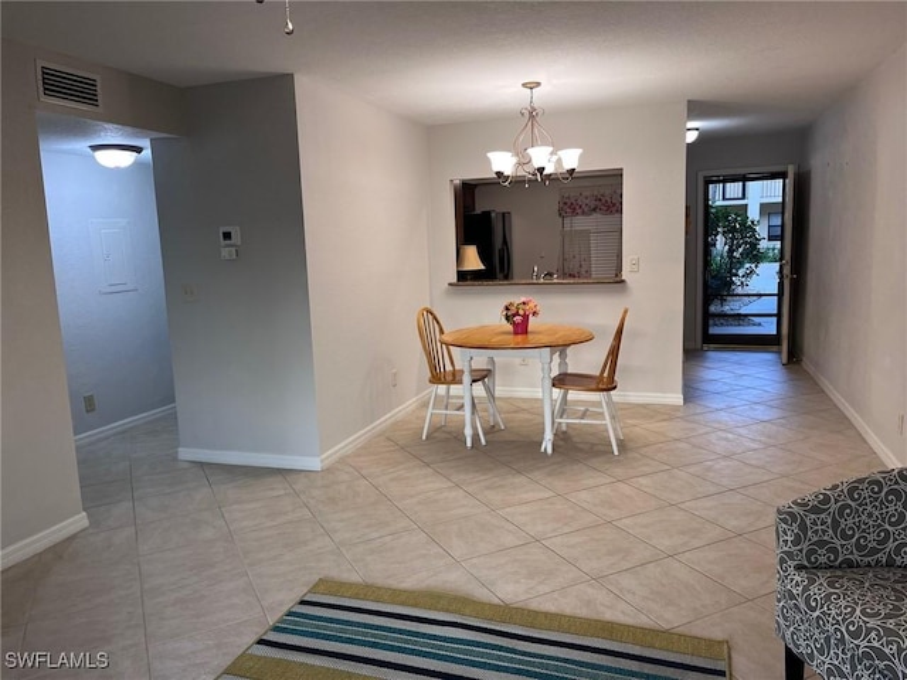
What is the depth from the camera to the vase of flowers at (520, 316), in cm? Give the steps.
Opposite edges: (500, 312), (540, 312)
True span across the view ≈ 25.5 cm
Span in the image = 540 − 500 = 40 px
Focal length ≈ 660 px
Depth = focal length × true span ÷ span in the image = 660 × 25.5 ÷ 40 = 420.8 cm
